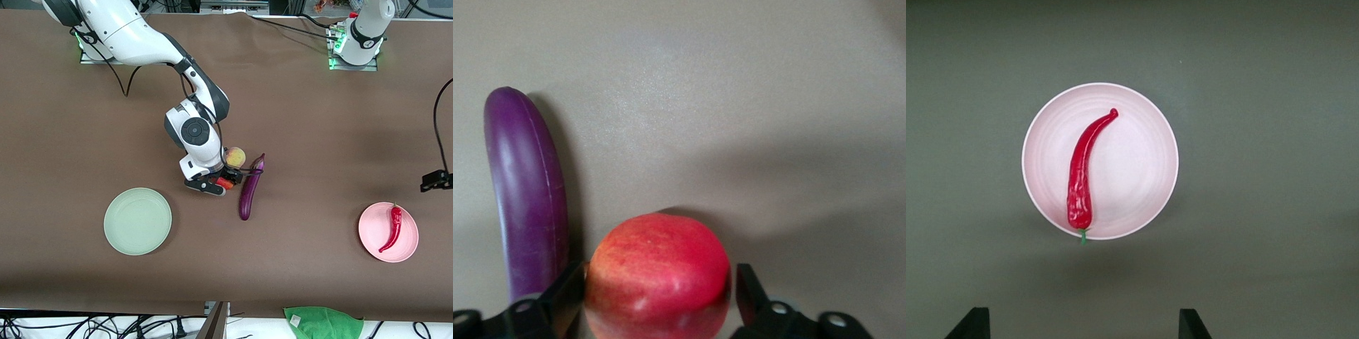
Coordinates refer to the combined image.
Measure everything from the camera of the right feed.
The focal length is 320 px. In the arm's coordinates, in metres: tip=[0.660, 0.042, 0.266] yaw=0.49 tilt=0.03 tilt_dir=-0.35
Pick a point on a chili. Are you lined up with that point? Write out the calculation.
Chili: pixel (1080, 177)
Spot straight below the gripper: (1093, 218)
Gap right in the image ≈ -0.016 m
Gap up in the image ≈ 0.056 m
Image right, in the arm's axes = (cos(yaw), sin(yaw)) = (cos(0.49), sin(0.49)) = (0.882, 0.471)
Image up, in the arm's axes = (-sin(yaw), cos(yaw)) = (-0.471, 0.882)
Move = gap right · image right + gap up · image up = -0.016 · (0.882, 0.471) + 0.056 · (-0.471, 0.882) = (-0.040, 0.042) m
New position = tip + move = (0.660, 0.042) + (-0.040, 0.042) = (0.620, 0.084) m
Length of the move = √((-0.040)² + 0.042²) = 0.058 m
Lined up (within 0.02 m)? 0.058 ≥ 0.02, so no
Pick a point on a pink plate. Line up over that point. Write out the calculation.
Pink plate: pixel (1136, 173)
Spot straight below the gripper: (1093, 218)
Gap right in the image ≈ 0.058 m
Gap up in the image ≈ 0.058 m
Image right, in the arm's axes = (cos(yaw), sin(yaw)) = (cos(0.49), sin(0.49)) = (0.882, 0.471)
Image up, in the arm's axes = (-sin(yaw), cos(yaw)) = (-0.471, 0.882)
Move = gap right · image right + gap up · image up = 0.058 · (0.882, 0.471) + 0.058 · (-0.471, 0.882) = (0.024, 0.078) m
New position = tip + move = (0.660, 0.042) + (0.024, 0.078) = (0.684, 0.120) m
Length of the move = √(0.024² + 0.078²) = 0.082 m
Lined up before moving (within 0.02 m)? 0.082 ≥ 0.02, so no
